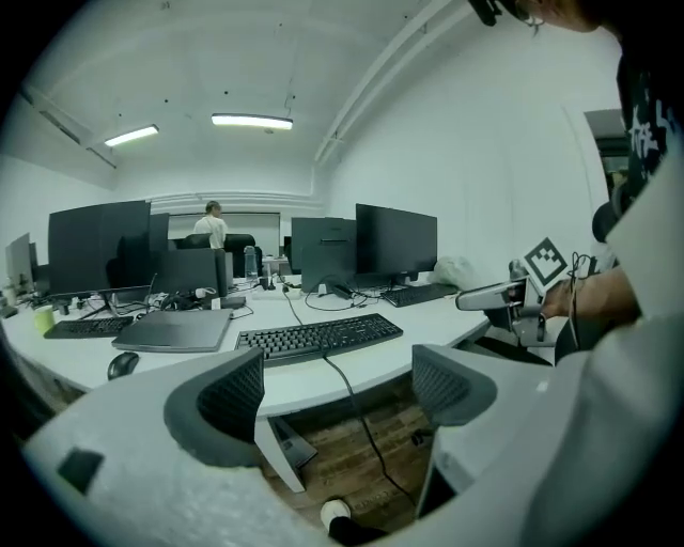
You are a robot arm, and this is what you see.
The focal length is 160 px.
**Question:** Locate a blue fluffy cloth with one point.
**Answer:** No blue fluffy cloth in this image.

